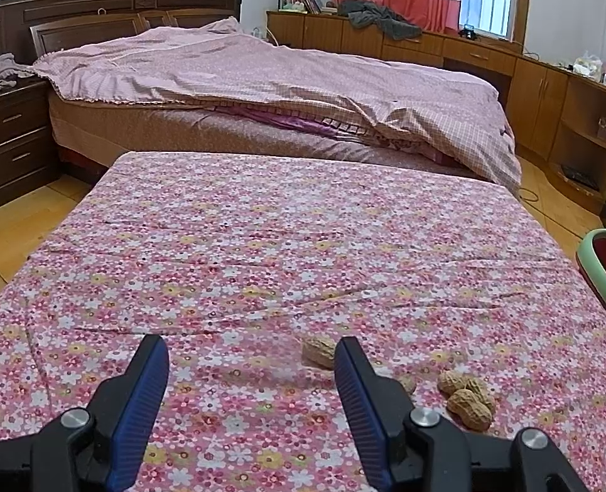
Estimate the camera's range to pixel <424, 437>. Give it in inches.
about 2.9 inches
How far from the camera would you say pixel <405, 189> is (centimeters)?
about 47.1 centimeters
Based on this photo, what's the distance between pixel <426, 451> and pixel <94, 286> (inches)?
about 10.7 inches
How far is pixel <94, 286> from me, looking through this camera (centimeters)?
about 26.6 centimeters
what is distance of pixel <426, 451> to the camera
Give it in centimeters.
about 7.0 centimeters
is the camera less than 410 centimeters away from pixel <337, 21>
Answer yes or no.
yes
